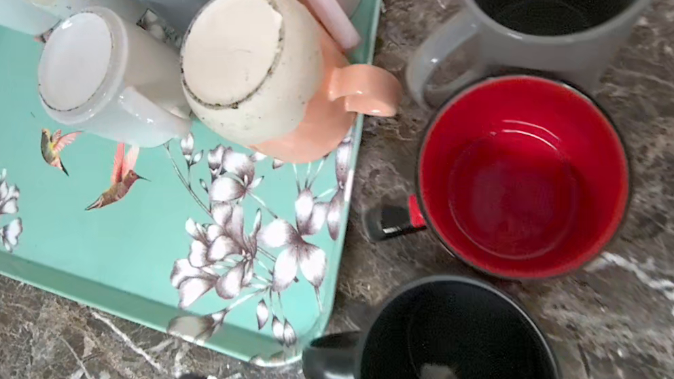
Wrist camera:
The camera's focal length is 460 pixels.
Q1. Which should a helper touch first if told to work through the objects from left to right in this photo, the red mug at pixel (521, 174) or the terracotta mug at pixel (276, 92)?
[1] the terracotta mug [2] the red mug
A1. [1] the terracotta mug

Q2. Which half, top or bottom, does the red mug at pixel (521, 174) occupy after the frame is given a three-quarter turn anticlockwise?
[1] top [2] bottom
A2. [2] bottom

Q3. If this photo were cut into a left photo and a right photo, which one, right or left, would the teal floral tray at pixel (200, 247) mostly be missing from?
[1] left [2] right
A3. [2] right

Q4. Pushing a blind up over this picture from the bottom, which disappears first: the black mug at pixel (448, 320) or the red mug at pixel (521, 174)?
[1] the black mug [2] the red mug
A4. [1] the black mug

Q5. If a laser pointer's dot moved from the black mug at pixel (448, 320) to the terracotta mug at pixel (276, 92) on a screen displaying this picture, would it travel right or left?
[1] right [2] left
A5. [2] left

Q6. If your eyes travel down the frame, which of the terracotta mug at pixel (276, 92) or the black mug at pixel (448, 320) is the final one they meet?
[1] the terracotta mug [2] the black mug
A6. [2] the black mug

